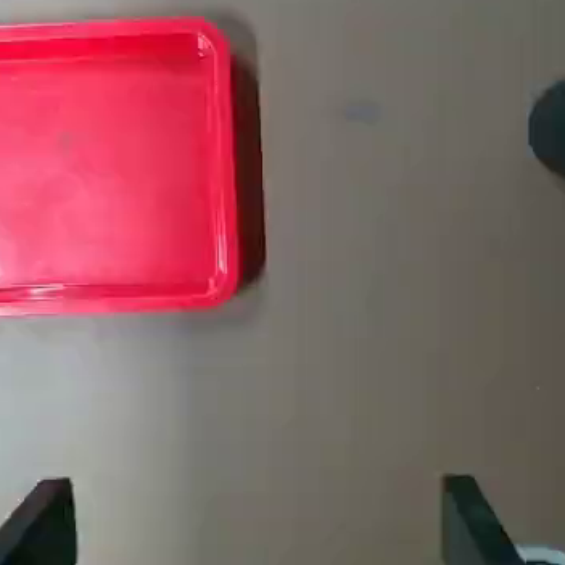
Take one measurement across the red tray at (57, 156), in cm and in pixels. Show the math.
Real size ≈ 26.3 cm
Edges: (46, 24), (59, 313)
Size in pixels = sqrt((59 - 46)^2 + (313 - 24)^2) = 289 px
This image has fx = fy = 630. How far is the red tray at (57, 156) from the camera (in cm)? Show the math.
Distance from the camera = focal length * real size / size in pixels = 630 * 26.3 / 289 = 57.3 cm
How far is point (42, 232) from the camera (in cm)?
60.4
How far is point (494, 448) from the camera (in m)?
0.625
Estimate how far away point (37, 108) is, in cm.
59.0
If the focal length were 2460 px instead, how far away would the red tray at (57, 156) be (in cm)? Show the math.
Distance from the camera = focal length * real size / size in pixels = 2460 * 26.3 / 289 = 223.9 cm
